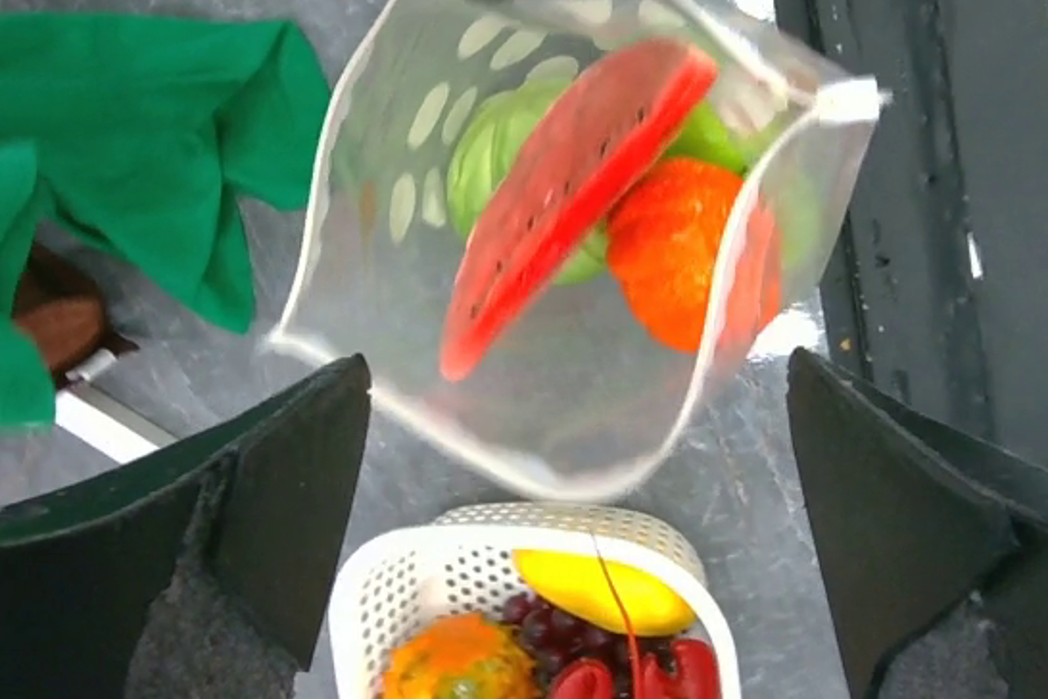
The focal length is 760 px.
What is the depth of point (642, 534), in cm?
43.8
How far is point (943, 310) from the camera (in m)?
0.414
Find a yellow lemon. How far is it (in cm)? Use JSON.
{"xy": [571, 580], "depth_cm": 43.3}
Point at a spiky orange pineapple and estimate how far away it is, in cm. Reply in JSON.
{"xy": [461, 676], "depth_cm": 43.8}
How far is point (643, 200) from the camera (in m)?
0.293
